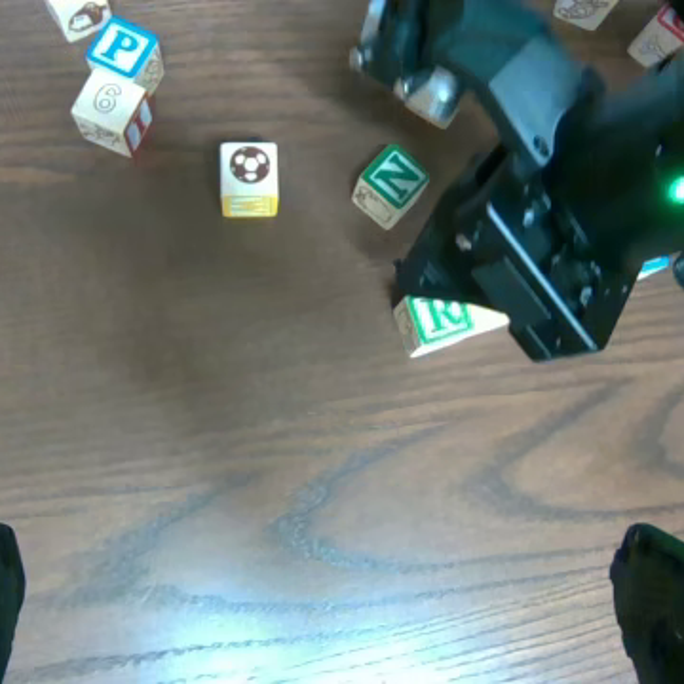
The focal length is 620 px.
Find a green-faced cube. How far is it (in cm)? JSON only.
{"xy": [436, 323], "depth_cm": 31.9}
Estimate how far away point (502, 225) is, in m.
0.188
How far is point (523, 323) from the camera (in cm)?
21.0
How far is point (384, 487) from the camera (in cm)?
33.0
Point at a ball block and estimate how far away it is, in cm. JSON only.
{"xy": [111, 111], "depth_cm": 32.3}
